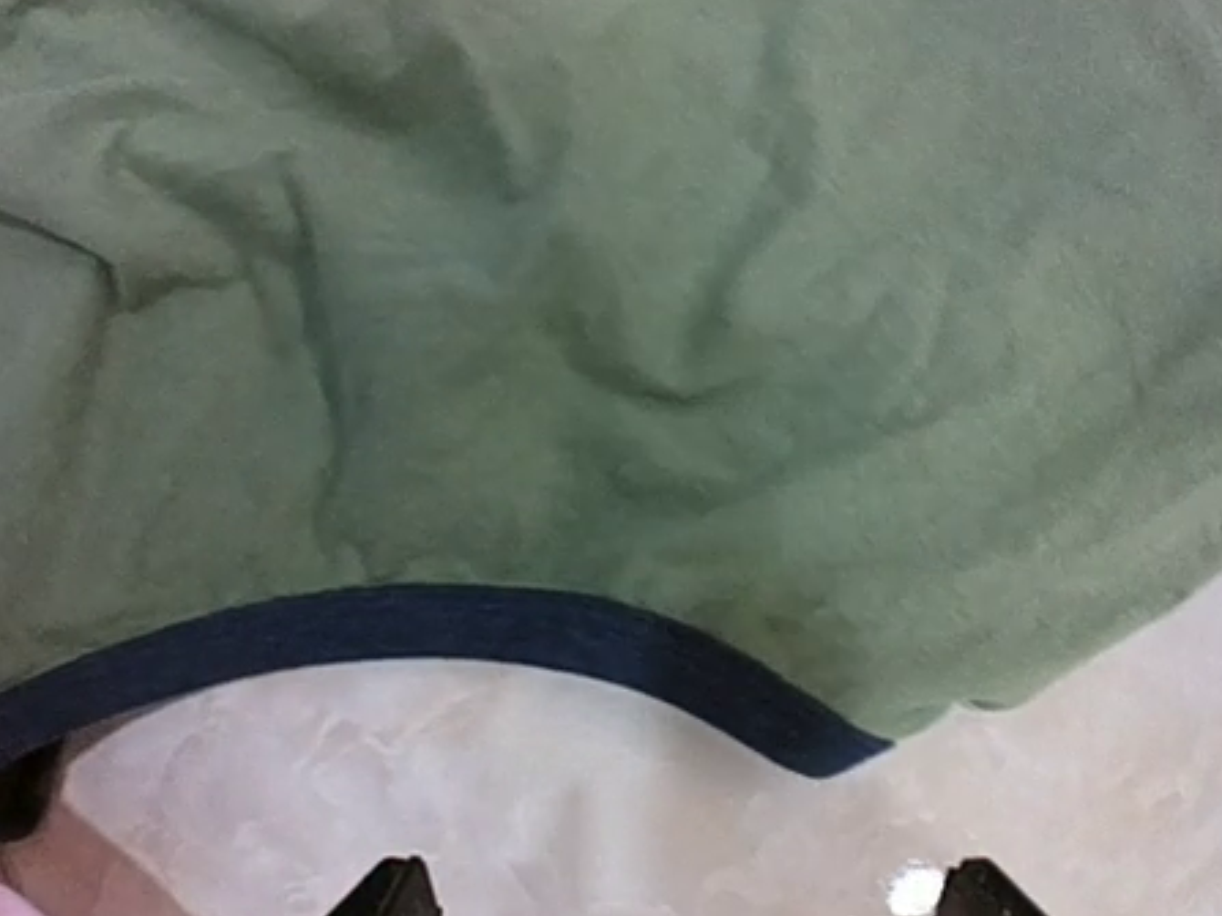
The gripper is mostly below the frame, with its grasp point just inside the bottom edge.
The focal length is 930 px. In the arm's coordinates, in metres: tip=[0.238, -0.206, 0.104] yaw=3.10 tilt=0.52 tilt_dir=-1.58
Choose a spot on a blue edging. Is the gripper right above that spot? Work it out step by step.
Blue edging: pixel (600, 638)
Spot straight below the gripper: (693, 726)
Offset right in the picture ≈ -0.020 m
Offset up in the picture ≈ 0.018 m
Picture right, in the arm's axes = (cos(yaw), sin(yaw)) = (cos(3.10), sin(3.10)) = (-0.999, 0.042)
Picture up, in the arm's axes = (-sin(yaw), cos(yaw)) = (-0.042, -0.999)
Move = offset right × picture right + offset up × picture up = -0.020 × (-0.999, 0.042) + 0.018 × (-0.042, -0.999) = (0.019, -0.019) m
New position = tip + move = (0.238, -0.206) + (0.019, -0.019) = (0.257, -0.225) m
Distance to move = √(0.019² + (-0.019)²) = 0.027 m
Lined up (within 0.02 m)? 0.027 ≥ 0.02, so no
